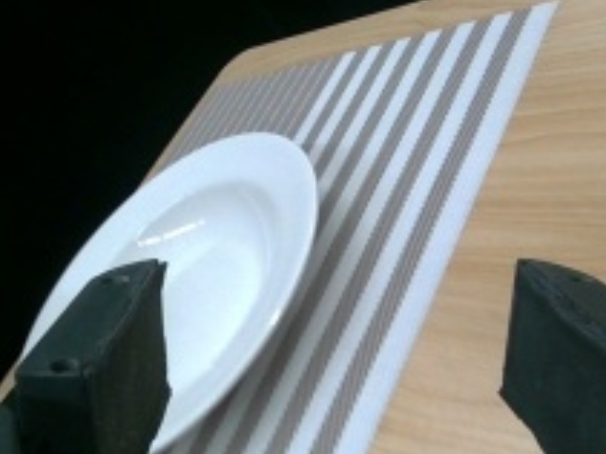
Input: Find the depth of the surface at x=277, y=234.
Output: 13 inches
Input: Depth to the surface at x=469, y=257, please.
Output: 10 inches
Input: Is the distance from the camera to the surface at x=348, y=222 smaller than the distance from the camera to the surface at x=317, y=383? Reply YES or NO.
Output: NO
